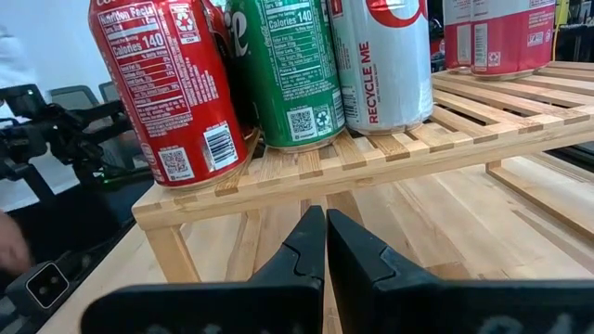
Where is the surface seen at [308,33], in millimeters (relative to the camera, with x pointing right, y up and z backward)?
(4, 83, -188)

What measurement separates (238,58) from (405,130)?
12.8 centimetres

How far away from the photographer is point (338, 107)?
0.713 feet

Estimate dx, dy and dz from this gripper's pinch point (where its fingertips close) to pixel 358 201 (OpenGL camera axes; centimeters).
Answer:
(7.7, -3.6, -35.9)

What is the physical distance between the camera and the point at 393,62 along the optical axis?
7.53 inches

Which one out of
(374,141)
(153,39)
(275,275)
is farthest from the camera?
(374,141)

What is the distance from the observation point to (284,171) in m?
0.195

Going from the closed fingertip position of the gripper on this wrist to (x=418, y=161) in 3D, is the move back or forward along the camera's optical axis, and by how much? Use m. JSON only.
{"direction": "forward", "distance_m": 0.076}

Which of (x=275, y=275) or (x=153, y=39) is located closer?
(x=275, y=275)

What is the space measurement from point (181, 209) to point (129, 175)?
2.502 feet

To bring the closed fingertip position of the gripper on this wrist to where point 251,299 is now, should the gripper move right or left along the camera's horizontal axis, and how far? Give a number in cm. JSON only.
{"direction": "left", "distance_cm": 1.6}

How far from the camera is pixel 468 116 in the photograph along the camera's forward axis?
23.1cm

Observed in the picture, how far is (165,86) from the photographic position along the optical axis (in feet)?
0.540

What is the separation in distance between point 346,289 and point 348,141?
15.4 cm

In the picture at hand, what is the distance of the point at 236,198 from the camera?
0.191 m

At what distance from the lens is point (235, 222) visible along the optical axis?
48.8 centimetres

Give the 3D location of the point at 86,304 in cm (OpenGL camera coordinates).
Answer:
(-28.2, -18.0, -38.6)

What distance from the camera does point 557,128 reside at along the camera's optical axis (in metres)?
0.179

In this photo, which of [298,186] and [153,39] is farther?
[298,186]

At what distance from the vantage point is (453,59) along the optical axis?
36.1cm

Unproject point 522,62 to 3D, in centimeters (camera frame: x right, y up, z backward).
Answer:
(20.2, 9.6, -27.3)

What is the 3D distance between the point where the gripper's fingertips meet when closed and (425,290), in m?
0.071

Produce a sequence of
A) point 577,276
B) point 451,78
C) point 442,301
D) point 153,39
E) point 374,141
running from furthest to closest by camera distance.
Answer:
point 451,78 > point 577,276 > point 374,141 > point 153,39 > point 442,301

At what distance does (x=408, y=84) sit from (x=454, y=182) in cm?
32.7

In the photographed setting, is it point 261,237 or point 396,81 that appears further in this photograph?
point 261,237

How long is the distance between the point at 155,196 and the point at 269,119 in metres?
0.093
